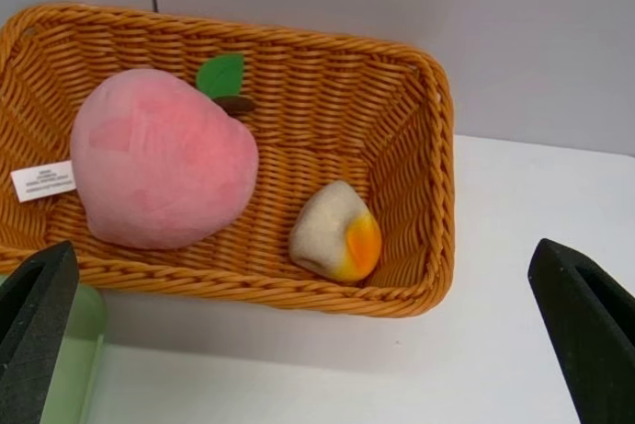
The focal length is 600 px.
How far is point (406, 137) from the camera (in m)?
0.406
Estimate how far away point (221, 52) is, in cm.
40.9
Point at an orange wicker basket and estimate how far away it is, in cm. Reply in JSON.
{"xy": [349, 121], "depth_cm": 43.6}
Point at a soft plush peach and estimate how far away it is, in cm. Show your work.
Pixel: (161, 151)
Endpoints: (72, 159), (257, 159)
Size in the image = 257 − 72 = 185 px
Actual size ≈ 11.6 cm
Distance from the camera = focal length × actual size / size in the image = 600 × 11.6 / 185 = 37.6 cm
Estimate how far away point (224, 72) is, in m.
0.406
